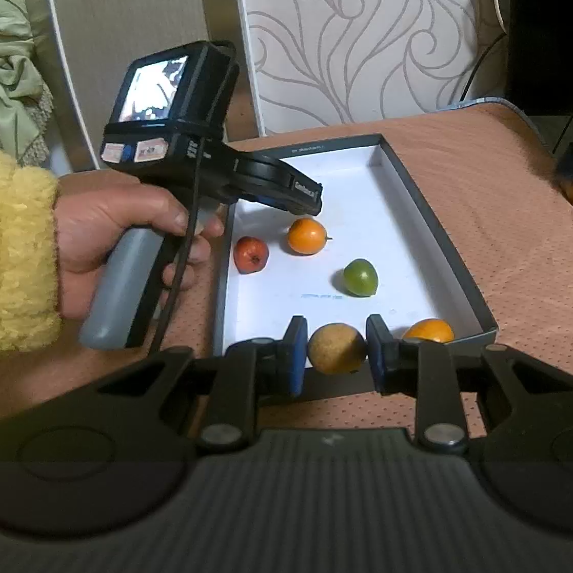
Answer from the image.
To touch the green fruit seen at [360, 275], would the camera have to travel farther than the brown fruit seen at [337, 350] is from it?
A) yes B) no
A) yes
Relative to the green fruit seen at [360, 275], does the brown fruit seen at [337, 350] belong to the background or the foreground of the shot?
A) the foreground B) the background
A) the foreground
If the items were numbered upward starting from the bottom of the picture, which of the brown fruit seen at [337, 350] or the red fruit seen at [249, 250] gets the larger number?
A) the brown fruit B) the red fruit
B) the red fruit
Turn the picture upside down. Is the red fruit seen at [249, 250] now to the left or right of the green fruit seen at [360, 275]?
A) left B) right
B) right
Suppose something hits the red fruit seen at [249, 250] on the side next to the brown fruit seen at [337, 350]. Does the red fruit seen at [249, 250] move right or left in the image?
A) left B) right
A) left
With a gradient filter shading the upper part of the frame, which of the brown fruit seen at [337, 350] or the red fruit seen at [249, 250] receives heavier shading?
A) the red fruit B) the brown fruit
A) the red fruit
